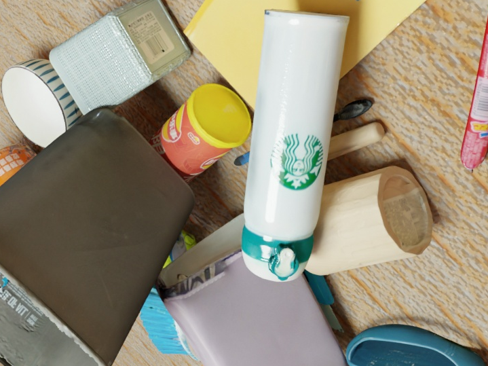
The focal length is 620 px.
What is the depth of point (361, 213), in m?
0.529
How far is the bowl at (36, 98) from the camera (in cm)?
79.6
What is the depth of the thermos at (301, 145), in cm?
51.9
